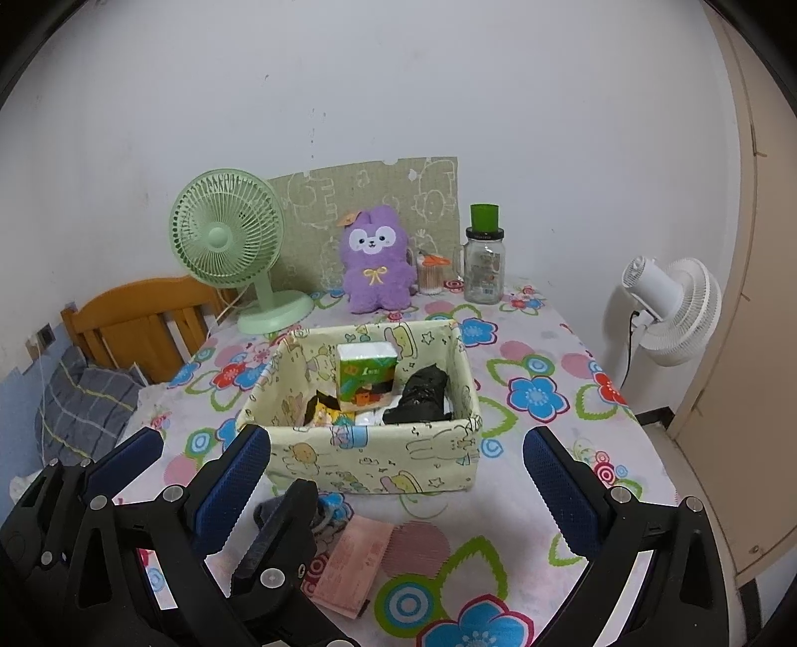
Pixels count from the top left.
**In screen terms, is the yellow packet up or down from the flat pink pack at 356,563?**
up

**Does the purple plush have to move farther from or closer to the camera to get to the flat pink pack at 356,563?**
closer

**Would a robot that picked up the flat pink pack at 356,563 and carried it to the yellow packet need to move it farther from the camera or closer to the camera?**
farther

